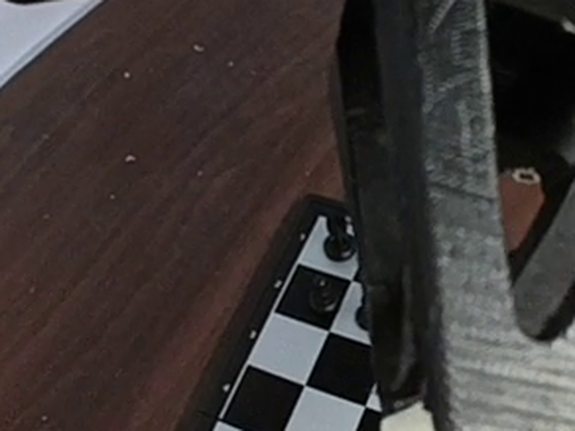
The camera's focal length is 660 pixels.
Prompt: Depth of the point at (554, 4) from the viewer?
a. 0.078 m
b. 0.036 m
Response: a. 0.078 m

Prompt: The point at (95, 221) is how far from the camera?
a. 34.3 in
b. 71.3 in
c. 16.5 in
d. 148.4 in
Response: c. 16.5 in

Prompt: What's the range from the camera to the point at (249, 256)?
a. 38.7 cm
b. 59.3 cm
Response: a. 38.7 cm

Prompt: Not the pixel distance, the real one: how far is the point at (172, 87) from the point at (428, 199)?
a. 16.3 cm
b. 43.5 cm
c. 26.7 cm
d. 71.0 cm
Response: b. 43.5 cm

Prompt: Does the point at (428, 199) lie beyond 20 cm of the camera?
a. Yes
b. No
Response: b. No

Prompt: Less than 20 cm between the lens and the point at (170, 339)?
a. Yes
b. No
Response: b. No

